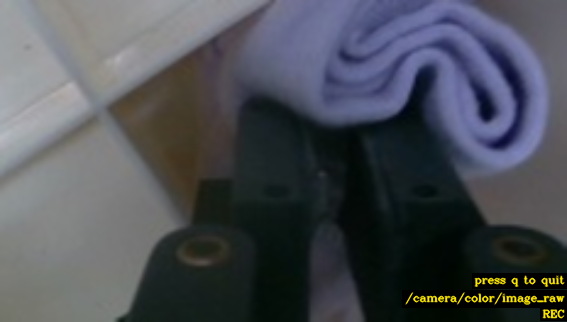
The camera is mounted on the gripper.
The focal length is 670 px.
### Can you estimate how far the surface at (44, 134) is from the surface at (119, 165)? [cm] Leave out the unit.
1.6

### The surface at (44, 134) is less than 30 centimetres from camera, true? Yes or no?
yes

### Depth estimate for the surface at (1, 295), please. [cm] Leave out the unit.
13.6

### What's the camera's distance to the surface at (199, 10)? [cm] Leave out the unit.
13.0

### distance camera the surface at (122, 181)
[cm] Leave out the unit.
13.7

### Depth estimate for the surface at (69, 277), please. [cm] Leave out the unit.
13.9

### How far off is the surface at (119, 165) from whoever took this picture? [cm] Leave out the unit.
13.5

